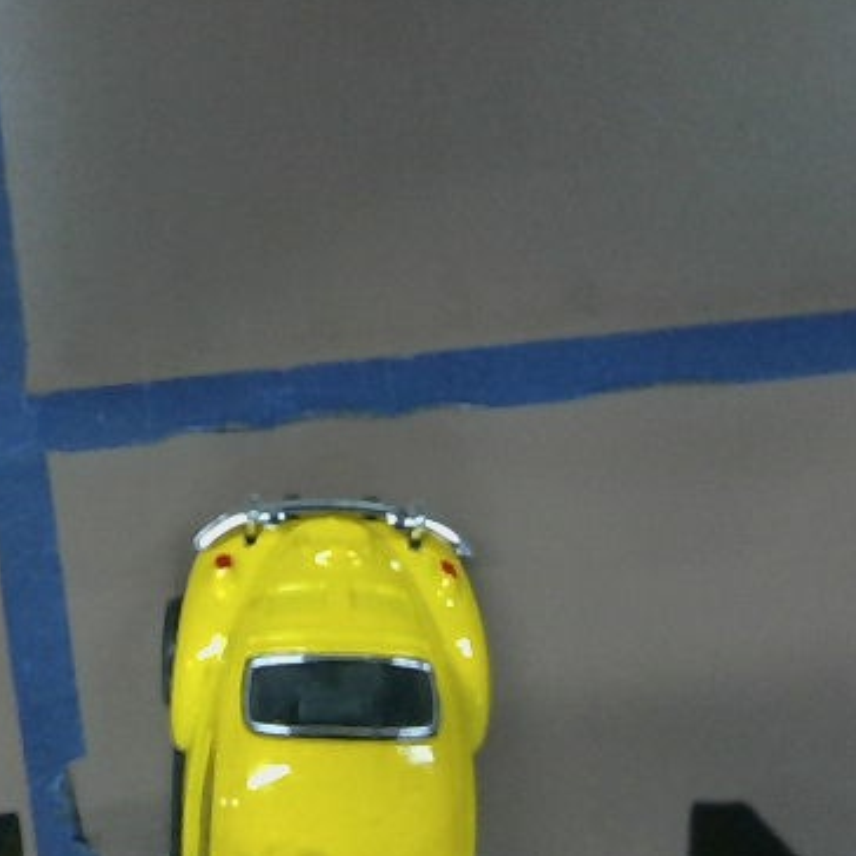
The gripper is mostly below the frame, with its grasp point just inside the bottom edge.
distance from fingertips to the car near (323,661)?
1.3 in

